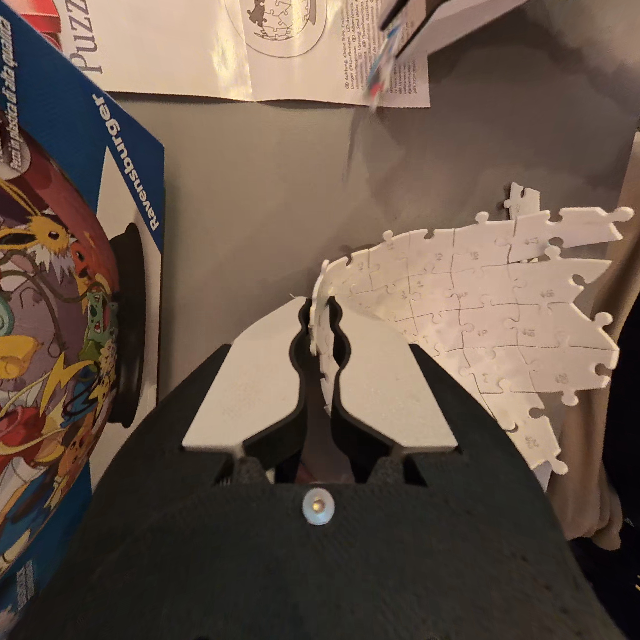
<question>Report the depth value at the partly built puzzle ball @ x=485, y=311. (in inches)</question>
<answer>Roughly 6.0 in.</answer>
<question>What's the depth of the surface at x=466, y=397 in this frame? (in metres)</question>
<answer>That's 0.074 m.</answer>
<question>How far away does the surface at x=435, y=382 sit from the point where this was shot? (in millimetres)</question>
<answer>Somewhere near 79 mm.</answer>
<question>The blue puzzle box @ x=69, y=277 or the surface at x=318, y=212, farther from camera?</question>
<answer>It's the surface at x=318, y=212.</answer>
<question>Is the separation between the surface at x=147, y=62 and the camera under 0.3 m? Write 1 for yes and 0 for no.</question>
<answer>1</answer>
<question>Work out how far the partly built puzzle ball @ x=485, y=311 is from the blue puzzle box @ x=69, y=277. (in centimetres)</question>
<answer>~18.3 cm</answer>
